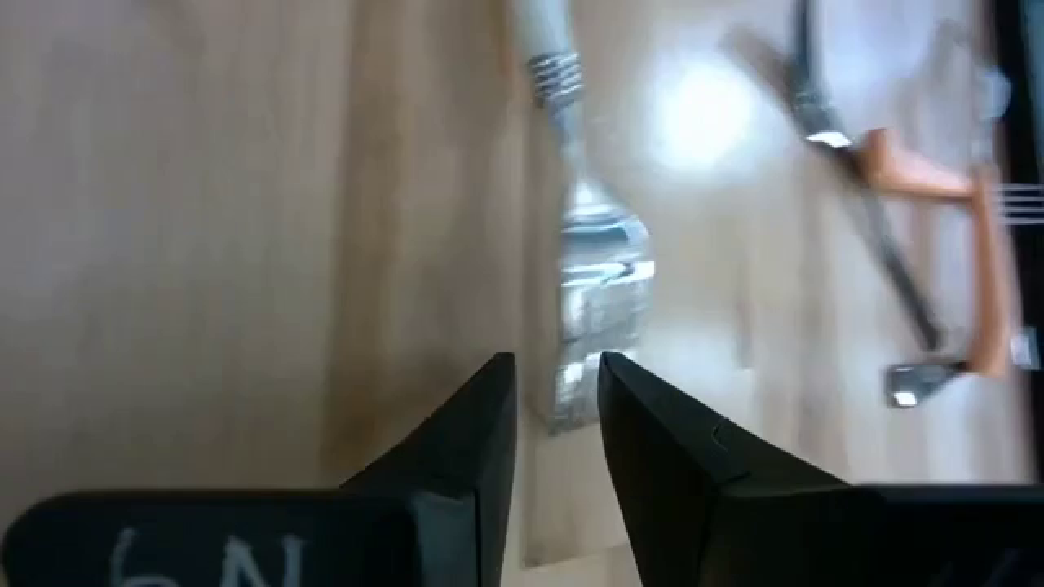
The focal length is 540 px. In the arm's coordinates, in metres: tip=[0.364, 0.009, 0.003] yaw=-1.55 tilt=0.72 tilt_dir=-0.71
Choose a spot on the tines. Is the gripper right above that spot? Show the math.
Tines: pixel (591, 302)
Where the gripper would land: (530, 382)
Error right in the image ≈ 0.010 m
Error up in the image ≈ 0.018 m
Image right, in the arm's axes = (cos(yaw), sin(yaw)) = (cos(-1.55), sin(-1.55)) = (0.021, -1.000)
Image up, in the arm's axes = (-sin(yaw), cos(yaw)) = (1.000, 0.021)
Move = error right × image right + error up × image up = 0.010 × (0.021, -1.000) + 0.018 × (1.000, 0.021) = (0.018, -0.010) m
Target = tip + move = (0.364, 0.009) + (0.018, -0.010) = (0.382, -0.001) m
Length of the move = √(0.018² + (-0.010)²) = 0.021 m
Lined up (within 0.02 m)? 0.021 ≥ 0.02, so no
